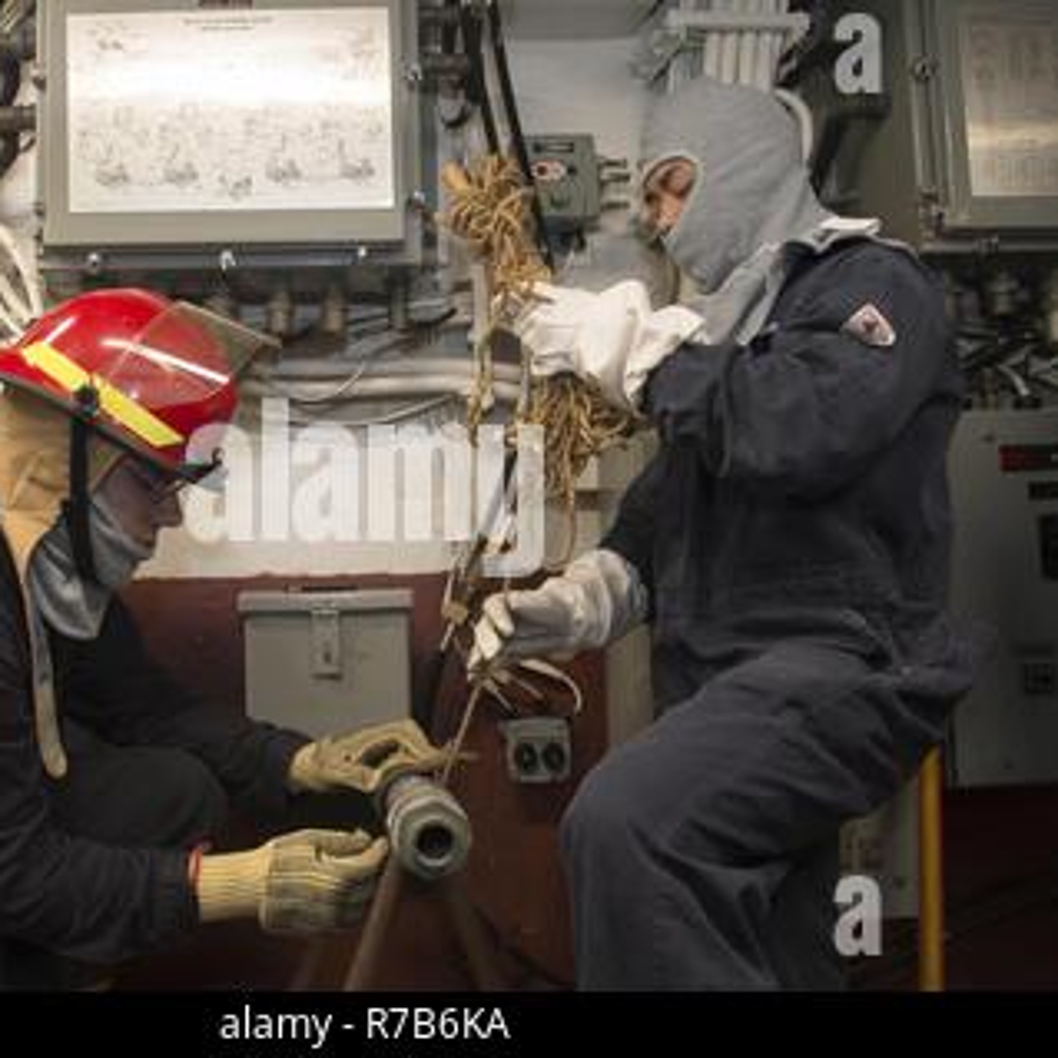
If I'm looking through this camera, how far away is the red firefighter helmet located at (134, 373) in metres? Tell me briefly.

Approximately 1.53m.

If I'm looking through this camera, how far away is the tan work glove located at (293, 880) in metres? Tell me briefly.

Approximately 1.53m.

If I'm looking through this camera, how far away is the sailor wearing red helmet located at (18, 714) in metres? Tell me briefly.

Approximately 1.44m.

